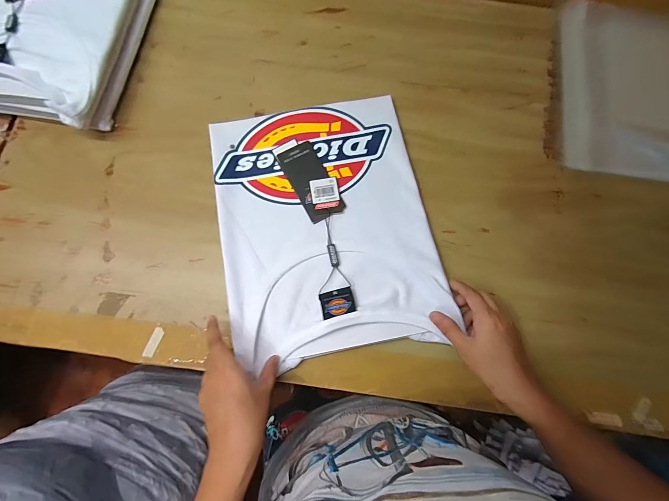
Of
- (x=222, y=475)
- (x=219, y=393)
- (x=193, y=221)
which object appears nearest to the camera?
(x=222, y=475)

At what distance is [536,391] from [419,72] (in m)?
0.438

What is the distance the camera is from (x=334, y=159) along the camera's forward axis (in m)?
0.428

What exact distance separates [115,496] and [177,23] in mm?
719

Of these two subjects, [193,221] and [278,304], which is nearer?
[278,304]

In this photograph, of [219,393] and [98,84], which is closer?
[219,393]

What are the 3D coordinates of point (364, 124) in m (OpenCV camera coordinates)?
(0.041, -0.173, 0.439)

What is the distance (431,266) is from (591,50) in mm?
425

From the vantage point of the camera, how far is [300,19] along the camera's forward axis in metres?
0.498

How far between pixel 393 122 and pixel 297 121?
0.131m

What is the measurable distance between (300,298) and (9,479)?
48.6 cm

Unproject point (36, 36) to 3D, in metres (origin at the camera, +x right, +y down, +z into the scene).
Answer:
(-0.393, -0.283, 0.422)

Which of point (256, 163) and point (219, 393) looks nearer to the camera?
point (219, 393)

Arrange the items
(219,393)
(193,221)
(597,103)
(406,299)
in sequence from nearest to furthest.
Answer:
(219,393)
(406,299)
(193,221)
(597,103)

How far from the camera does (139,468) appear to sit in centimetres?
54.4

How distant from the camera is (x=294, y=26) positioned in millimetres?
495

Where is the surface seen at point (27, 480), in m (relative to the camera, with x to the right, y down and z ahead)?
(-0.425, 0.318, 0.442)

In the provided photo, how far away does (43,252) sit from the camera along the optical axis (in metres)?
0.400

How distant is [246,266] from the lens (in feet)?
1.268

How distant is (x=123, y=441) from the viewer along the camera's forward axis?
0.592m

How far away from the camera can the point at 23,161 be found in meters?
0.433

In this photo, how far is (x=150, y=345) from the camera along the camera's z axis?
1.232 feet

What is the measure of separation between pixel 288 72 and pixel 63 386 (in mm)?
1419
